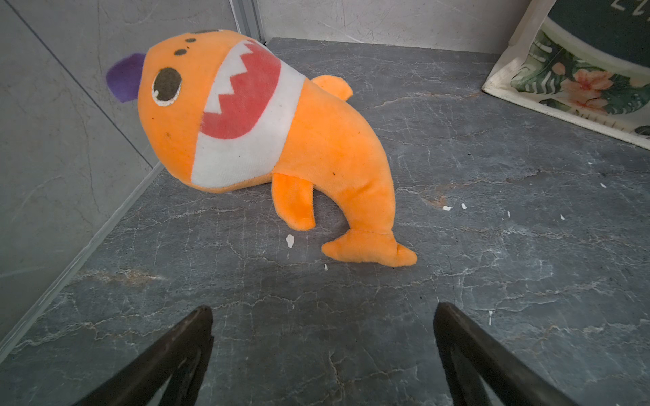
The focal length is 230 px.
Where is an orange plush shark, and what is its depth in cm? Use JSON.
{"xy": [317, 140], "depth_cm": 15.3}
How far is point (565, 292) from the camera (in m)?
0.146
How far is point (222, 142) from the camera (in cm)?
14.4
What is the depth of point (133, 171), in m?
0.272
